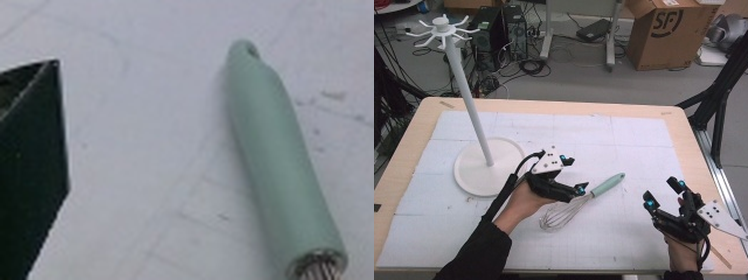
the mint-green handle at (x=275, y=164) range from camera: 22.2 cm
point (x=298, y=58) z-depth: 29.9 cm
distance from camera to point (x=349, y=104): 27.5 cm
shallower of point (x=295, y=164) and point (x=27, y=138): Point (x=27, y=138)
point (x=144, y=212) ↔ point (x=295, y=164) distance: 5.9 cm
